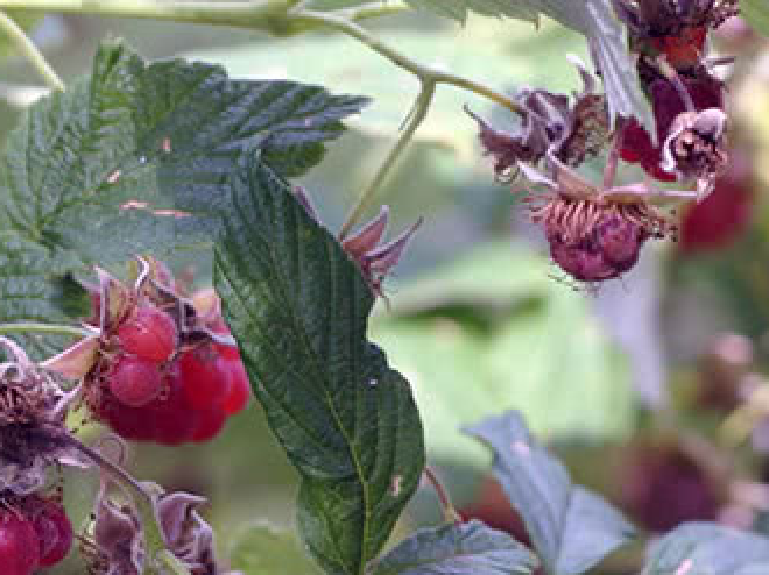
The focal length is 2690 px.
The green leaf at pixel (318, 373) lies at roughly 25.3 cm from the camera.
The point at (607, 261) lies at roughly 24.9 cm from the camera.
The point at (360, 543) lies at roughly 26.0 cm from the camera.
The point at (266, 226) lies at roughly 25.1 cm from the camera.
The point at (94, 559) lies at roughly 25.6 cm from the camera.
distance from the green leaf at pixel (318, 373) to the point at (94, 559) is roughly 2.8 cm
